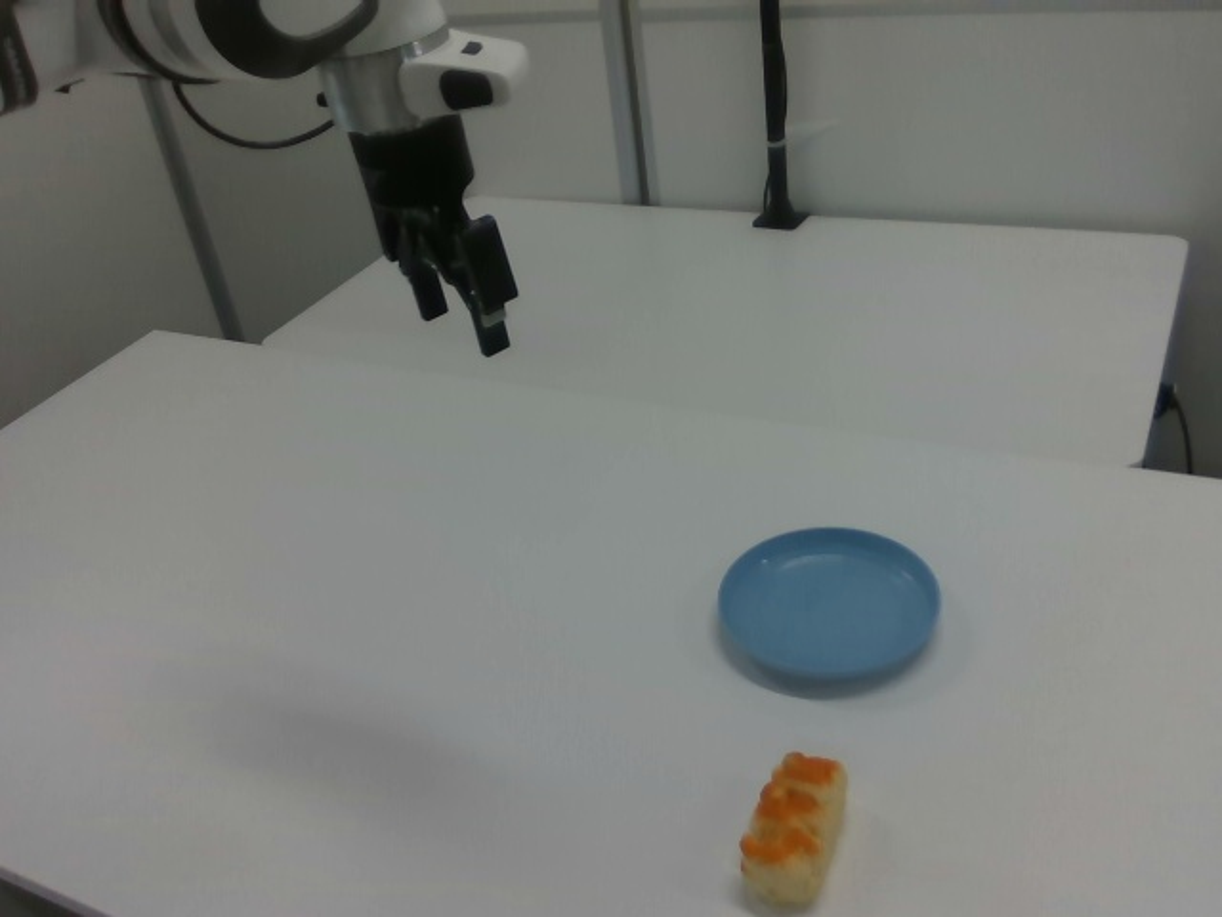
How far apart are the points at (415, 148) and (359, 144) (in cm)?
4.1
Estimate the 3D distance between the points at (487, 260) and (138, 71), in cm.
23.8
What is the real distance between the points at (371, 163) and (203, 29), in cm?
15.4
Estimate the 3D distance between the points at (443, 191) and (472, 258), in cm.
5.0
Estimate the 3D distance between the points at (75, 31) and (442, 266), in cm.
25.8
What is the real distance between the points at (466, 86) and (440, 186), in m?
0.07
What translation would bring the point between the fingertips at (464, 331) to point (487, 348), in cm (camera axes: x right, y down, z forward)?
2.2, 1.7, -4.3
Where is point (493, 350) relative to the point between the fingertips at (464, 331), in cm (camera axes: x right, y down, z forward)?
2.6, 1.8, -4.4
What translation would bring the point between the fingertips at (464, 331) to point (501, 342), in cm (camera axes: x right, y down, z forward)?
3.1, 1.3, -4.6
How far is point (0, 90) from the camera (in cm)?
63.5
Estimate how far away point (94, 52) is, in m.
0.68
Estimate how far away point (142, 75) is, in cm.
70.8
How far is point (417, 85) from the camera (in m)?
0.72
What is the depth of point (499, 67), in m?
0.72
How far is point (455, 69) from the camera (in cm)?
71.7
